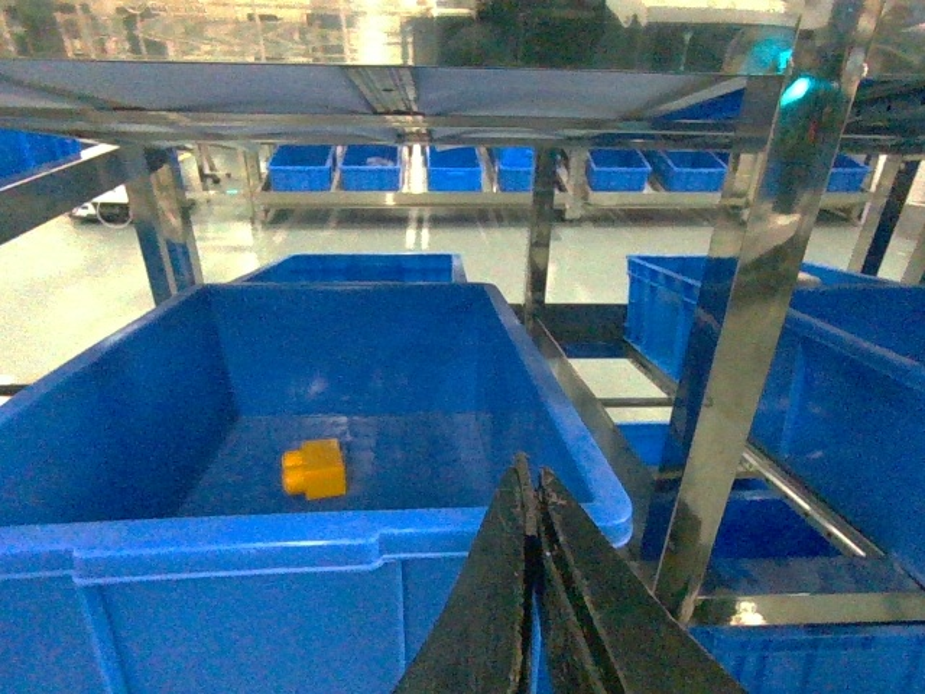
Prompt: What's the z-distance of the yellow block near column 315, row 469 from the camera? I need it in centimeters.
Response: 55.7 cm

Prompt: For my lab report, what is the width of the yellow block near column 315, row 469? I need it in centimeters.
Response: 6.0 cm

